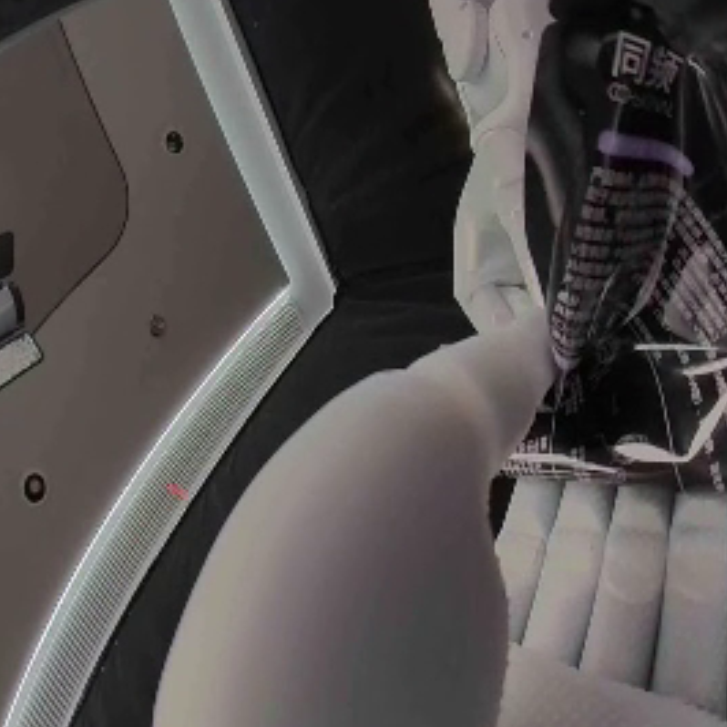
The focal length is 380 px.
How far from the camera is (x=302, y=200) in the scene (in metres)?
1.706

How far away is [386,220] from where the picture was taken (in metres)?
1.497

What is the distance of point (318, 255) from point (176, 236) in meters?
0.648

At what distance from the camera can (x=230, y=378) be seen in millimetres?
1486

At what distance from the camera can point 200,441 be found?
138.8 centimetres

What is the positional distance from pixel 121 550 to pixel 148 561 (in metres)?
0.110

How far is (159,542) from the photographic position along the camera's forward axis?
1245 mm

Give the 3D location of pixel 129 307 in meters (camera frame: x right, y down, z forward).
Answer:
(-0.863, -0.198, 1.263)

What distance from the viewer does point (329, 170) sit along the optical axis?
1.550m

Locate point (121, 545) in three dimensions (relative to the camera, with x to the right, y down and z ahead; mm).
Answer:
(-917, 472, 1161)

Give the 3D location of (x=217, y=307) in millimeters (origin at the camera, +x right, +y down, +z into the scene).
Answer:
(-591, -195, 1477)

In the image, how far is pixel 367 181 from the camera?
57.28 inches

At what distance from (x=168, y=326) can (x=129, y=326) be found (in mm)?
146

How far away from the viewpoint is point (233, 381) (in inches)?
58.68

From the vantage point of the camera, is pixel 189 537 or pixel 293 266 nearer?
pixel 189 537

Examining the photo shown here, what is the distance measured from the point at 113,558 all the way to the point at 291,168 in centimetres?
146.8

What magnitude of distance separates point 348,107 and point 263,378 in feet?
3.024

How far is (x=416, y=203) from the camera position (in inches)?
54.09

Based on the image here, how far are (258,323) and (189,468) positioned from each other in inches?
21.46

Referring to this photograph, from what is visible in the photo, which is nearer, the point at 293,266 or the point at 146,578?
the point at 146,578
